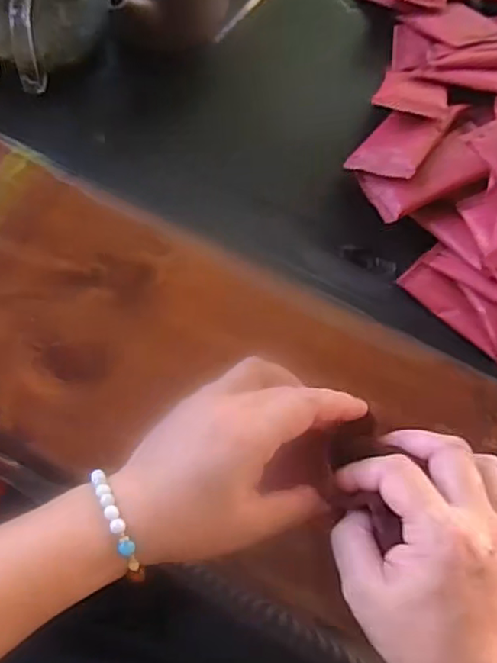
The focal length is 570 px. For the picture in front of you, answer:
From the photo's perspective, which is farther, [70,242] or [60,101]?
[60,101]

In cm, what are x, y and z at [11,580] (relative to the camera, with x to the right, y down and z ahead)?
(-11.2, 11.9, 24.7)

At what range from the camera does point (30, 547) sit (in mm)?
258

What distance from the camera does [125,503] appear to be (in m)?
0.276

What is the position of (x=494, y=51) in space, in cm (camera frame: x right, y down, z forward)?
(16.6, -18.8, 44.8)

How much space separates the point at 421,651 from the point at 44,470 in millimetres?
230

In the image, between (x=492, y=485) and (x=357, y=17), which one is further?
(x=357, y=17)

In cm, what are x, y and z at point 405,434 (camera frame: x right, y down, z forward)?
(8.4, 5.9, 32.1)

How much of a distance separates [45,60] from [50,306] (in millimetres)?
197

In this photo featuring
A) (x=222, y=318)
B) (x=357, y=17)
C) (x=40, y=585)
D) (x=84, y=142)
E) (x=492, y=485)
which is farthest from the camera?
(x=357, y=17)

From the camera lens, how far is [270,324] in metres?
0.382

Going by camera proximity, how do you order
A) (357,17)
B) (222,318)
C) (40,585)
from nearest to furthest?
(40,585), (222,318), (357,17)

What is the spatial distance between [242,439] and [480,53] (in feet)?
1.101

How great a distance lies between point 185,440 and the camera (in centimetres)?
29.4

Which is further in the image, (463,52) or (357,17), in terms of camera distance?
(357,17)

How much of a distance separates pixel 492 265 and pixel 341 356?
0.108 metres

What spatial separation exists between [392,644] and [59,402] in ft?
0.759

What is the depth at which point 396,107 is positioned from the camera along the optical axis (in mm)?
430

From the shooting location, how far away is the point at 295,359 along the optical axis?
1.218 feet

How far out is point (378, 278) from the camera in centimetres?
41.5

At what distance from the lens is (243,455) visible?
284 mm

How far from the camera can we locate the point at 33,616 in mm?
259

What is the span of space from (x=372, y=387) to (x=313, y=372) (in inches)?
1.48
